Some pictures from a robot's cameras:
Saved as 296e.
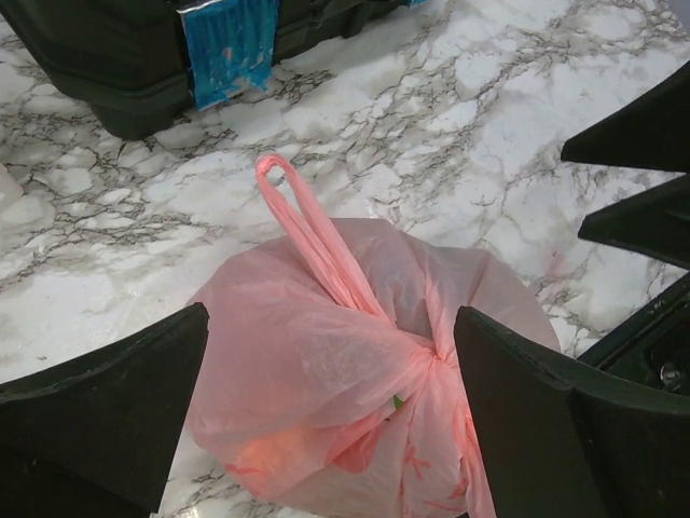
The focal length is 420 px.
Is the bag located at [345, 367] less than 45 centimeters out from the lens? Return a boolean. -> true
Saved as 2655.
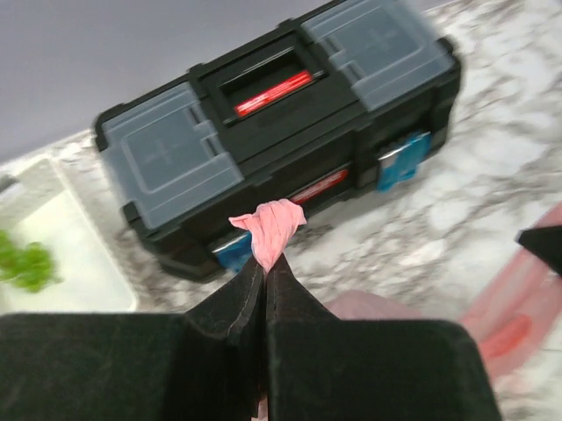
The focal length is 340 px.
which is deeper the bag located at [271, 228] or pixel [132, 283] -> pixel [132, 283]
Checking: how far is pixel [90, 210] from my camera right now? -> ~51.7 centimeters
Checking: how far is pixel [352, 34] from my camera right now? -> ~38.5 centimeters
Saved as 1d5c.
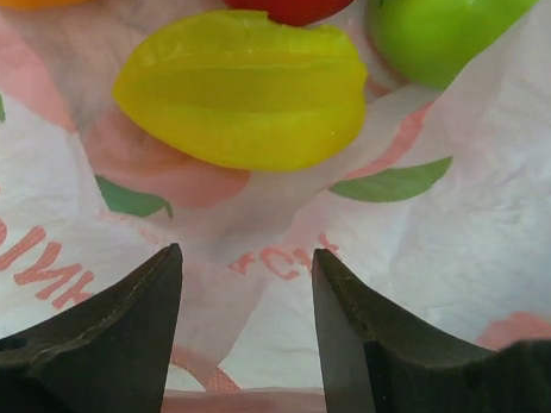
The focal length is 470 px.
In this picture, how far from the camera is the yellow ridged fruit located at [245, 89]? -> ~16.9 centimeters
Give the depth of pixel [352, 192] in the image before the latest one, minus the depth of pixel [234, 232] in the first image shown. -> 6.7 centimeters
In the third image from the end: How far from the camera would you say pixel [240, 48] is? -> ~27.9 centimeters
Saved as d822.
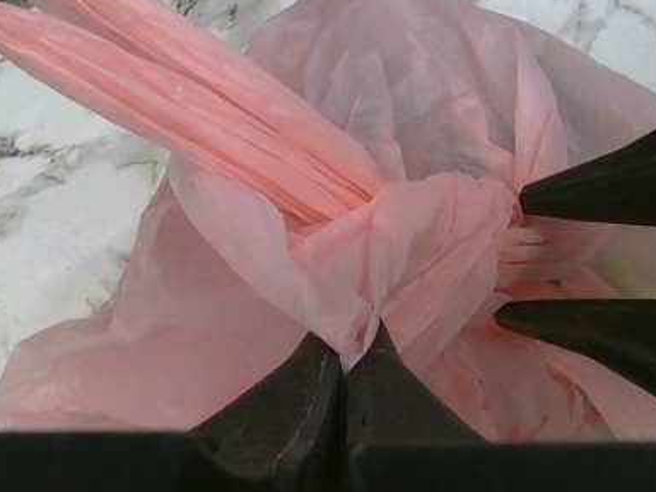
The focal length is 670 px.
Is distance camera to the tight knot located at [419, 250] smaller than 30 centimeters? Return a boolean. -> true
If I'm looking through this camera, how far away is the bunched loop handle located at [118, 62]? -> ~13.7 centimeters
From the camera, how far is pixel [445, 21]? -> ~22.5 centimeters
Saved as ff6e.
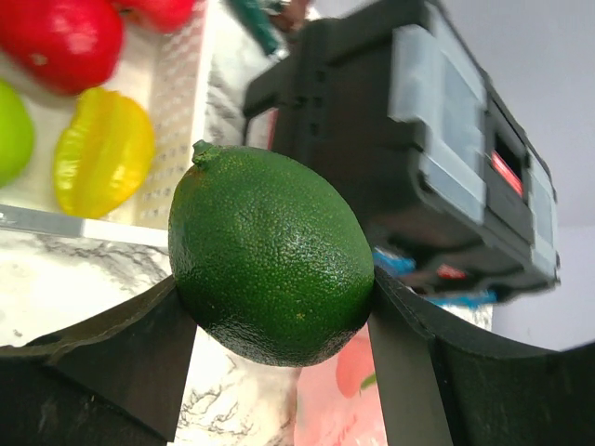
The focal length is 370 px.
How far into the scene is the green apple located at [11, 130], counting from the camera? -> ~19.6 centimeters
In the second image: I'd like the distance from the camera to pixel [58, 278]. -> ~53.7 centimeters
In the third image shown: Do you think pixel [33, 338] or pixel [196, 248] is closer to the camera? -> pixel [33, 338]
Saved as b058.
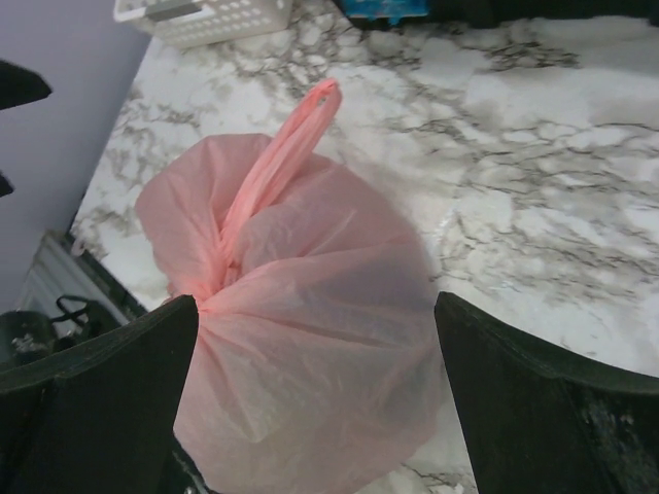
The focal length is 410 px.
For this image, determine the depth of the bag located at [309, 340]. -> ~23.1 centimeters
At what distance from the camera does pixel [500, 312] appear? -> ~28.4 centimeters
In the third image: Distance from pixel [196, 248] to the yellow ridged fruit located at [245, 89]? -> ~7.8 centimeters
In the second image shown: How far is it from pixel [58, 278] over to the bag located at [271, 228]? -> ~54.8 centimeters
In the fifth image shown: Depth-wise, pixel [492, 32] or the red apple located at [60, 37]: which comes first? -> the red apple located at [60, 37]
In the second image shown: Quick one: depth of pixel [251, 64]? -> ~38.8 centimeters
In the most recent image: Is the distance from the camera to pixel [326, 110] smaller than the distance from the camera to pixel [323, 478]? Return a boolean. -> false
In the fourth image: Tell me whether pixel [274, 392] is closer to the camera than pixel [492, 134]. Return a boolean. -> true
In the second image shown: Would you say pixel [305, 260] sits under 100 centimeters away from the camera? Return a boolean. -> true
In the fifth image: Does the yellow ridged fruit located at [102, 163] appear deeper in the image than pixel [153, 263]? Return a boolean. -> false
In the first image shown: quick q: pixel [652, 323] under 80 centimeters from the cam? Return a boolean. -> true
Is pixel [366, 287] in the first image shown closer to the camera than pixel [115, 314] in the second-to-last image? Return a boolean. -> false
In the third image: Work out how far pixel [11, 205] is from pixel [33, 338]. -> ~12.0 centimeters
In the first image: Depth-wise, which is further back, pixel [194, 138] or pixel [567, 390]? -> pixel [194, 138]
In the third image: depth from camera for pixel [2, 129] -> ~17.6 centimeters
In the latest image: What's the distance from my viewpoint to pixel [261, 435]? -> ~21.4 centimeters
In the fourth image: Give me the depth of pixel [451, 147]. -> ~20.0 centimeters
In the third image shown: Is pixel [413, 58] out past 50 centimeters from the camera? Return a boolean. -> false
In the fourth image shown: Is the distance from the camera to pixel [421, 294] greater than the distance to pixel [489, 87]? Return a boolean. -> false
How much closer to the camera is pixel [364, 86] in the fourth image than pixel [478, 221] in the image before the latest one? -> 9.7 centimeters
